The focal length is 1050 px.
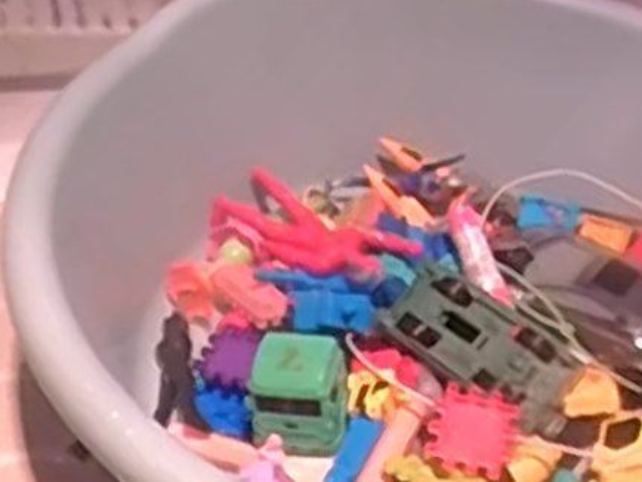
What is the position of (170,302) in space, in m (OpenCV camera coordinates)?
(-0.118, 0.048, 0.822)

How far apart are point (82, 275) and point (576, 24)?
0.533m

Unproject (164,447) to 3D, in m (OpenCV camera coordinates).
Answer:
(-0.075, 0.099, 0.504)

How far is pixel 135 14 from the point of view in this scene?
1.221m

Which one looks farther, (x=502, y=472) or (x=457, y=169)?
(x=457, y=169)

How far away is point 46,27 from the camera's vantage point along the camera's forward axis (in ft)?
3.859

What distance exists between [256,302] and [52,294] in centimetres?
23.4

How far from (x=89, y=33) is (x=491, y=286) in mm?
603

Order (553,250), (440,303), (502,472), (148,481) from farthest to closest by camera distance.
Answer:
(553,250) > (440,303) > (502,472) > (148,481)

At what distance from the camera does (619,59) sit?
3.090 ft

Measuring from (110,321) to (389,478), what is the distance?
0.657 feet

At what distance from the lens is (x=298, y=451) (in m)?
0.696

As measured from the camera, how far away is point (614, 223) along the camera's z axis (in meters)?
0.893

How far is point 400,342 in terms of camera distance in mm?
746

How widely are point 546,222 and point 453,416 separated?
12.67 inches

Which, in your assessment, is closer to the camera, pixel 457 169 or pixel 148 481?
pixel 148 481

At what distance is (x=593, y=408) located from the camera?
738mm

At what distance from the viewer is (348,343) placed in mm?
747

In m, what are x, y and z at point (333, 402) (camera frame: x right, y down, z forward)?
(0.008, 0.106, 0.687)

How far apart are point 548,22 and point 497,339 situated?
0.370 meters

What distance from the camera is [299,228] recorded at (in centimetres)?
84.1

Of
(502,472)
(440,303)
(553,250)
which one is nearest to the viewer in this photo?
(502,472)

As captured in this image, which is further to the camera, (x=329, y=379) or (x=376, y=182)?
(x=376, y=182)
